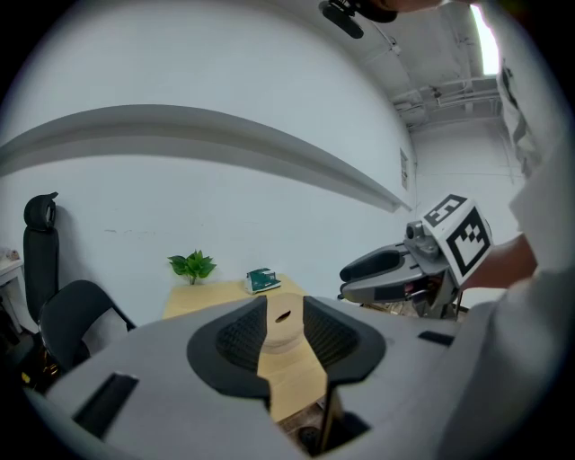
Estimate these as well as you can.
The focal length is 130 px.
Distance from camera to point (x=301, y=159) minus distance to point (x=239, y=151): what is it in m?
0.192 meters.

Tell me the distance from the camera to point (x=371, y=287). Give it in m.
0.135 meters.

So how far is the box at (x=282, y=326) from point (x=301, y=159) in m?
0.862 meters.

If you measured straight from point (x=183, y=178) to point (x=302, y=255) with a ruler, what would you get in m?
0.798 meters.

